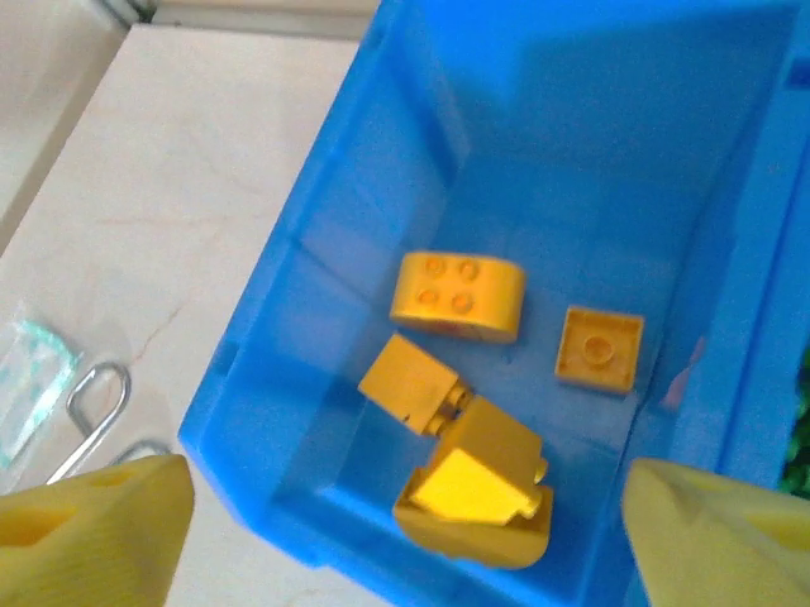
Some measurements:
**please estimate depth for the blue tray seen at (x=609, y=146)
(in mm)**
Depth: 233 mm.

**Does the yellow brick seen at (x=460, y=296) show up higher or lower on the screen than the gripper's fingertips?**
The yellow brick seen at (x=460, y=296) is higher in the image.

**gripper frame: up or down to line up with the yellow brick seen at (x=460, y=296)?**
It's down.

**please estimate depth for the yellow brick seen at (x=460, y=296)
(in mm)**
Depth: 223 mm.

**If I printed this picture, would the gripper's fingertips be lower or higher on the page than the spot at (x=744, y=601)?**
The gripper's fingertips are higher in the picture.

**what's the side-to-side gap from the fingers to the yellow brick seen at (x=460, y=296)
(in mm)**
23 mm to the right.

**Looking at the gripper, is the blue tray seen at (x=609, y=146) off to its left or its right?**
The answer is right.

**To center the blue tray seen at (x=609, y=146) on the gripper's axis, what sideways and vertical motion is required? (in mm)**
It's 94 mm to the right and 34 mm up.

